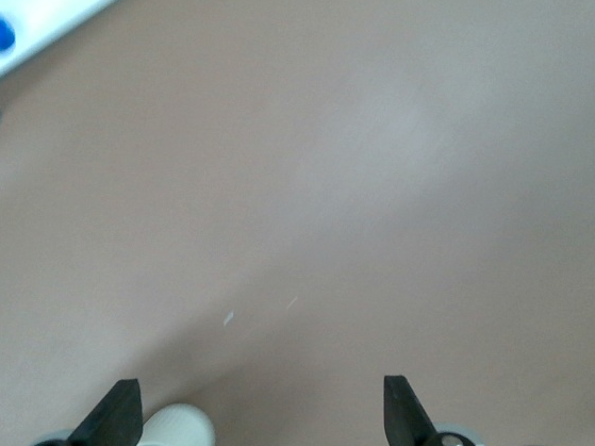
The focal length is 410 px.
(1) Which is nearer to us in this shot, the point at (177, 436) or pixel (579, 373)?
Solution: the point at (177, 436)
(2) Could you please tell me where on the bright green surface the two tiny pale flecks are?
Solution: The surface is beige-grey, not green; they're below the centre.
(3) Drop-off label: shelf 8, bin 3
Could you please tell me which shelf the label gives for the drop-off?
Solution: Shelf 8
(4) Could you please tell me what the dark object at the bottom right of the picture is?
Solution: A black gripper finger
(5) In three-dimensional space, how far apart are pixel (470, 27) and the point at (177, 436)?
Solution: about 52.0 cm
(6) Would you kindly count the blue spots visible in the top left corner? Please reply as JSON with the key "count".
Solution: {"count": 1}
